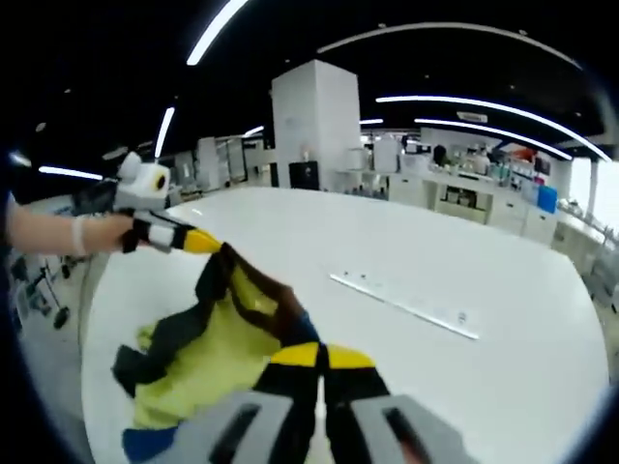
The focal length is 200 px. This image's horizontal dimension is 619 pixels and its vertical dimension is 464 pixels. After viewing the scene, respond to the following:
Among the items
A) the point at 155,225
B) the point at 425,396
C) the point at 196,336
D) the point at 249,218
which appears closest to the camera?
the point at 425,396

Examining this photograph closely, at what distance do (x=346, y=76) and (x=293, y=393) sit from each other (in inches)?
132.91

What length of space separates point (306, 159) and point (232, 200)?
1.658 m

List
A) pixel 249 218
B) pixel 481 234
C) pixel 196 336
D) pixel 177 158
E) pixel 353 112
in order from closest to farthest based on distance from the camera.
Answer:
pixel 196 336
pixel 481 234
pixel 249 218
pixel 353 112
pixel 177 158

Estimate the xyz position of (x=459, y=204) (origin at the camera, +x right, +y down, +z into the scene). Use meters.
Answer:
(2.701, -0.813, 3.137)

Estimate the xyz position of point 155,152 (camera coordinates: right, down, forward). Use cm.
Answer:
(-421.0, -245.5, 355.4)

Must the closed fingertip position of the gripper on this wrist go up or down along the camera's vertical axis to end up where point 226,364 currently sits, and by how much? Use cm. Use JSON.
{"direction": "down", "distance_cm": 8.5}

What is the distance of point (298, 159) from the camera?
8.573 ft

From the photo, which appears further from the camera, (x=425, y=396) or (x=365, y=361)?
(x=425, y=396)

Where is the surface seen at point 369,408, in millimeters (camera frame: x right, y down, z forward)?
(17, 53, 50)

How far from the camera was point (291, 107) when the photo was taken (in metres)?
2.377

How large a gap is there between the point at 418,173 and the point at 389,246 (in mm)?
1787

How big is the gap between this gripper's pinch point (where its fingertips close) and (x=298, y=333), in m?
0.025

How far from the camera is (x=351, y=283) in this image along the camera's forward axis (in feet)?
1.179

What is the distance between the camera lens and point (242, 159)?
509.0 cm

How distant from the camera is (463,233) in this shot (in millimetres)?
532

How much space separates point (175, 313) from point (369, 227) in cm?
53.6

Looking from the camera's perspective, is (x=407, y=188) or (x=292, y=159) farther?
(x=292, y=159)

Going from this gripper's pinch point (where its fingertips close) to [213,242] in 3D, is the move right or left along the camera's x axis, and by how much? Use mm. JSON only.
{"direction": "left", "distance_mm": 143}

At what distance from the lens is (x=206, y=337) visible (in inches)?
9.10

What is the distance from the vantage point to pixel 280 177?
2981 mm

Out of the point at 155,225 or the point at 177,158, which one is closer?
the point at 155,225

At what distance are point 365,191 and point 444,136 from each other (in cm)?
407.8

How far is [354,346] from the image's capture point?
0.237 meters

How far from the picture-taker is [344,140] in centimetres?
252.5

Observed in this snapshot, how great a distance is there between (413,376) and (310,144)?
2.677 m

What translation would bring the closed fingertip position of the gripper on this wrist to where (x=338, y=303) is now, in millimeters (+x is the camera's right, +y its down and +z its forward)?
(21, 35, 190)
